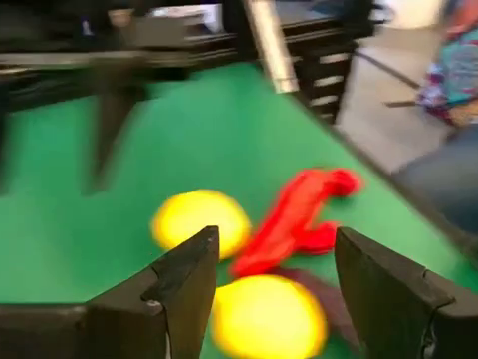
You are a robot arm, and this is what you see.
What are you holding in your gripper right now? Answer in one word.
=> Nothing
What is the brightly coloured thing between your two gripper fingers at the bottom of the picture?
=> A rounded yellow object
Work out how far left or right the point at [298, 211] is from the claw. Roughly is fine. Tell me briefly.
=> From here, 1 inch right.
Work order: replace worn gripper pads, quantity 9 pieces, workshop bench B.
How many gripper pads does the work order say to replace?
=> 9 pieces
how much further forward from the fingertips to the point at [298, 211]
Roughly is fine. Tell me briefly.
=> 5 inches along the approach axis.
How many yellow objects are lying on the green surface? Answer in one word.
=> Two
